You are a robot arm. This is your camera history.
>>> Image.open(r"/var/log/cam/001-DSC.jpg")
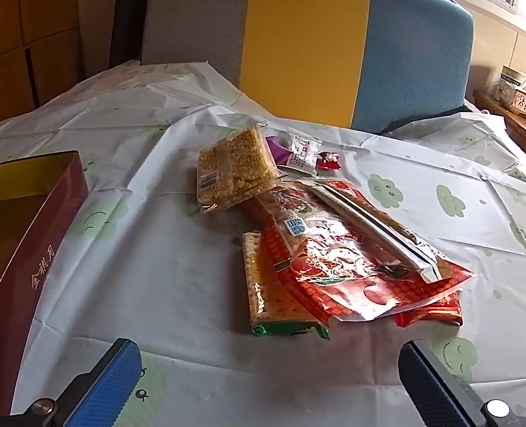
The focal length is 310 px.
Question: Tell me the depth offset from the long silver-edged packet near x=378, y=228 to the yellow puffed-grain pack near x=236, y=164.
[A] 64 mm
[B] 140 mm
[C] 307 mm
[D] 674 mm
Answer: A

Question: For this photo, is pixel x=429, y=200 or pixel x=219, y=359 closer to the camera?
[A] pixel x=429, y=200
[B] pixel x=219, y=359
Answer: B

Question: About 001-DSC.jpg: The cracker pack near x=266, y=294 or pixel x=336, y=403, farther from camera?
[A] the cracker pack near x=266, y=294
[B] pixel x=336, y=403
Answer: A

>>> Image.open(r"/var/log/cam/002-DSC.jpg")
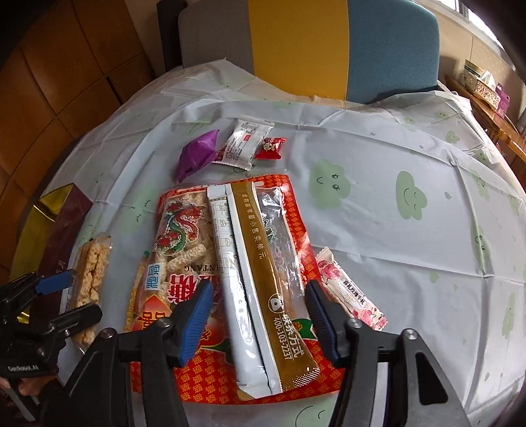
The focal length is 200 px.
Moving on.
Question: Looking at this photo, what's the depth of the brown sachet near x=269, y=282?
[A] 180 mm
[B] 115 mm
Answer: B

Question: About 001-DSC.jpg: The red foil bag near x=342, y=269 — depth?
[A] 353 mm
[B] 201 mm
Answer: B

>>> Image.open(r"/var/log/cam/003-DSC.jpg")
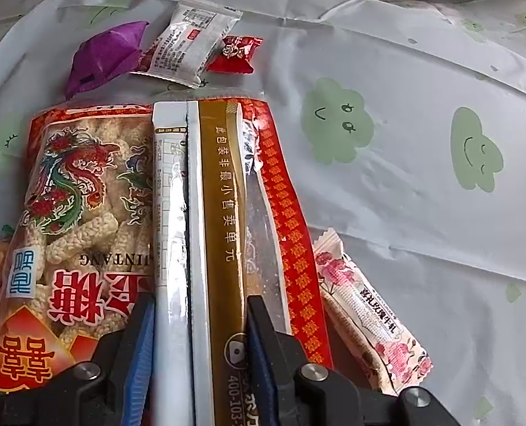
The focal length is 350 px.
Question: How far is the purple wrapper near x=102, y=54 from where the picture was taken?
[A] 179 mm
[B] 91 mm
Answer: A

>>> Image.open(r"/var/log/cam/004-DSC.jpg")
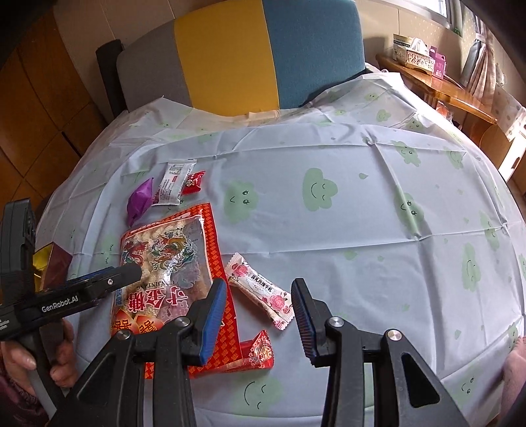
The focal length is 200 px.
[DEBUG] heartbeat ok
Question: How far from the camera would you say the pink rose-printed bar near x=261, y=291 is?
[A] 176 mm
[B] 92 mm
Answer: A

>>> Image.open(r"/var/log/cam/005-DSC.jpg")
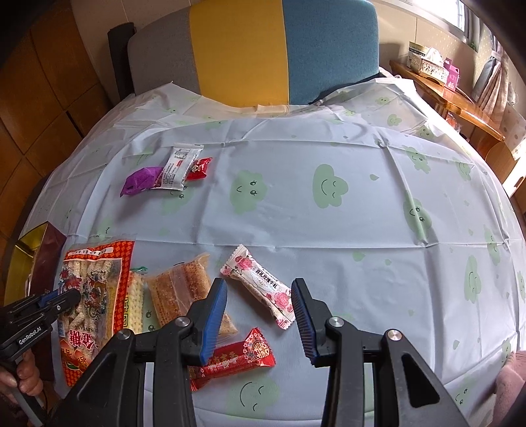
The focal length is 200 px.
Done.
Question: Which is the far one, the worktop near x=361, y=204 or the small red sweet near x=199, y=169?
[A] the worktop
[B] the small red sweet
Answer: B

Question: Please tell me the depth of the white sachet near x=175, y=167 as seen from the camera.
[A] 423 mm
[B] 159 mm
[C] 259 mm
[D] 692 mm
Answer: C

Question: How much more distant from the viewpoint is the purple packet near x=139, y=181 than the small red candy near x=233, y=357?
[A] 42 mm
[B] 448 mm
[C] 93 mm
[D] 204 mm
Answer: C

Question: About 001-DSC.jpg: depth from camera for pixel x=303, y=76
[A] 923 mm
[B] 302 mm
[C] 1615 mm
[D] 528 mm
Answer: A

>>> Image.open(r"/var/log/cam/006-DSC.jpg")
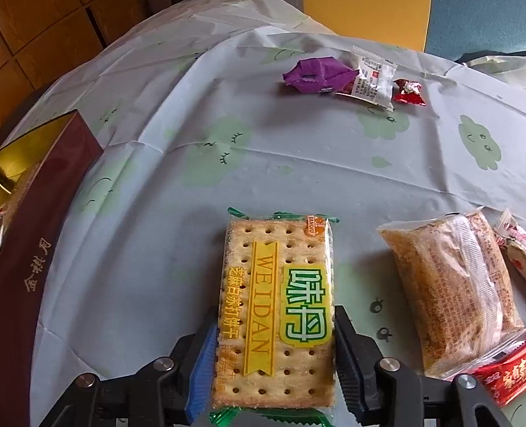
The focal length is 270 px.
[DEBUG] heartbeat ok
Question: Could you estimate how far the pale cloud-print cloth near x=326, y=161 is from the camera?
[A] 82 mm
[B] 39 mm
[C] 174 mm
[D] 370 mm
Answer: C

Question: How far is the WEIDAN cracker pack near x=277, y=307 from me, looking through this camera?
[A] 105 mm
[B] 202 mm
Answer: A

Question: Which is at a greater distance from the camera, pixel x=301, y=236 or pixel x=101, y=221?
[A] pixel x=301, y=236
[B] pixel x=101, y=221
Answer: B

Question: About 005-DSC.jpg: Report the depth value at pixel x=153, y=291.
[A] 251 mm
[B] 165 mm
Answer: B

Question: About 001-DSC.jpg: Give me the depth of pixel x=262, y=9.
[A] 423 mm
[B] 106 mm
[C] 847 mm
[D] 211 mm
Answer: C

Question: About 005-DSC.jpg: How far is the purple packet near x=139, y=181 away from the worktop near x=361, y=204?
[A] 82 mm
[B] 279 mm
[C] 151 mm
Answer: B

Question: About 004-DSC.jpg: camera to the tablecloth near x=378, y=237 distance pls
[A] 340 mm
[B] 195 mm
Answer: B

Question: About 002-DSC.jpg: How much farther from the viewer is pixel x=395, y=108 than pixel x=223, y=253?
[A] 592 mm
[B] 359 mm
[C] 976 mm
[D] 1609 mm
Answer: B

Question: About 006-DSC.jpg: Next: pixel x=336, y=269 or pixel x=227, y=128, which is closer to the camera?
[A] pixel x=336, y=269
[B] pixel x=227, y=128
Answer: A

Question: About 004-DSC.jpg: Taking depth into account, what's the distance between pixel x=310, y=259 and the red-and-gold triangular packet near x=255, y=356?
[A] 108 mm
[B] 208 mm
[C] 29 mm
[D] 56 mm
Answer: A

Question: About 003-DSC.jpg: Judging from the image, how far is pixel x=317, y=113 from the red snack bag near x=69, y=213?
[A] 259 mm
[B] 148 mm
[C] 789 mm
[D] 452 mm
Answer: B

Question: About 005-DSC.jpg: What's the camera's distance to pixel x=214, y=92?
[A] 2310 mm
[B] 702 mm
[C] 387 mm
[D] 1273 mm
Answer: B

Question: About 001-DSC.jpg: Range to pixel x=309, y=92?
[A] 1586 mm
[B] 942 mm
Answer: B

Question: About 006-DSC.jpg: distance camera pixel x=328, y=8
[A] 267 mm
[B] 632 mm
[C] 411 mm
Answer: B

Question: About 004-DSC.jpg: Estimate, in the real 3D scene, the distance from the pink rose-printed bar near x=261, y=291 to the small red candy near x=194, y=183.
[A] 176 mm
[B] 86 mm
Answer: A

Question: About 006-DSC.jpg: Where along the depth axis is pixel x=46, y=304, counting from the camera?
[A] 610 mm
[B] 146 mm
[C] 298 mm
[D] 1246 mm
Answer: B

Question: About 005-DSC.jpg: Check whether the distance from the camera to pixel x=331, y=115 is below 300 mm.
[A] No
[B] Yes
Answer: A

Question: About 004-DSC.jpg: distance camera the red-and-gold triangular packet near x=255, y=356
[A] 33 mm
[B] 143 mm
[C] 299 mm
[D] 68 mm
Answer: B

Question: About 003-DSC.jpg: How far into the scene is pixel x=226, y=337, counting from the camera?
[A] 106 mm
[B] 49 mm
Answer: A

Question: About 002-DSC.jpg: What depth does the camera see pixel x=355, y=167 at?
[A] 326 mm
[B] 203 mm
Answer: B

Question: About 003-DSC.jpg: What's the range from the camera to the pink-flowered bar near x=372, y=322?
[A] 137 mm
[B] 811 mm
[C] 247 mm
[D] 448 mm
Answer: A

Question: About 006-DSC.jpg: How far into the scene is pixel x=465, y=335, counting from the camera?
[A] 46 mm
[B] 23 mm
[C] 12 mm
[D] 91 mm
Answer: D

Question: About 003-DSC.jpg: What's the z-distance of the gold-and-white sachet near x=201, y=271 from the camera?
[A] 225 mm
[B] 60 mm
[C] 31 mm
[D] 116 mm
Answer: D

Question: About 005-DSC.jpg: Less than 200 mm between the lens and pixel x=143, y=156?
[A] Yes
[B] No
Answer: B

